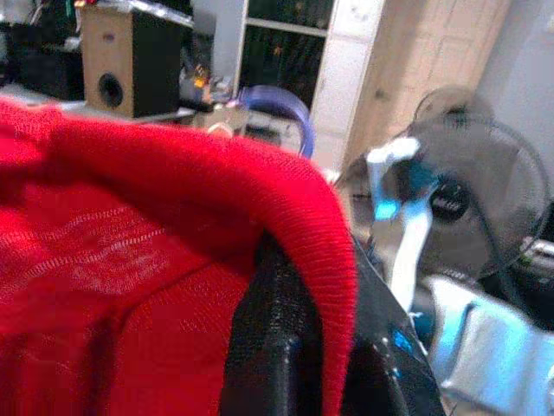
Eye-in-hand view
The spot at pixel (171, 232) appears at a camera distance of 118 mm.
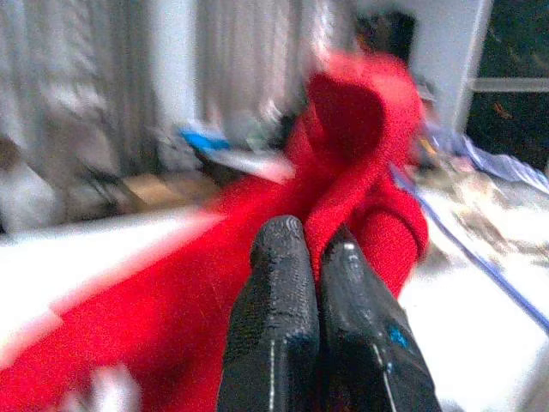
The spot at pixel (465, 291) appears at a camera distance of 556 mm.
